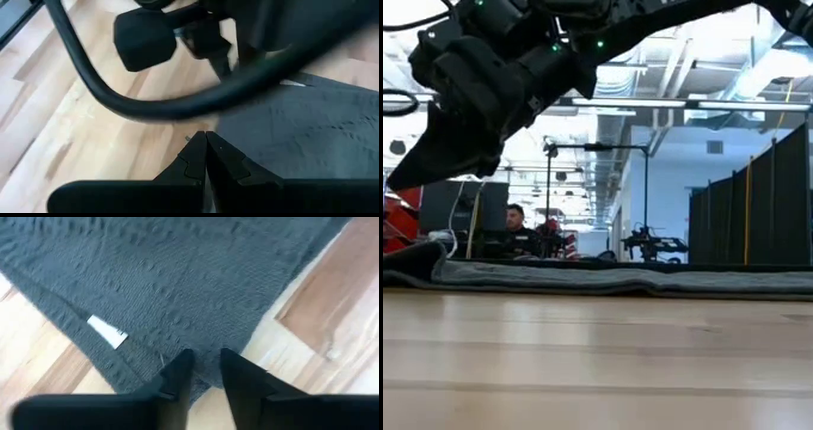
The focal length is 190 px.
- How far to the left or right of where the gripper is pointing is the small white label located at (x=108, y=332) in cm? Format: JSON Positive means right.
- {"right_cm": -6}
- How far do I need to slide sideways to line up with the textured weave located at (x=177, y=282) in cm? Format: JSON Use signs: + is right.
- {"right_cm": -2}
- gripper cam: up or down to line up with the textured weave located at (x=177, y=282)? Format: JSON
- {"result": "up"}
- In the gripper's frame of reference, is the small white label located at (x=108, y=332) up or down from the jaws' axis, and how much in cm? Format: JSON Use signs: + is down.
- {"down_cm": -1}
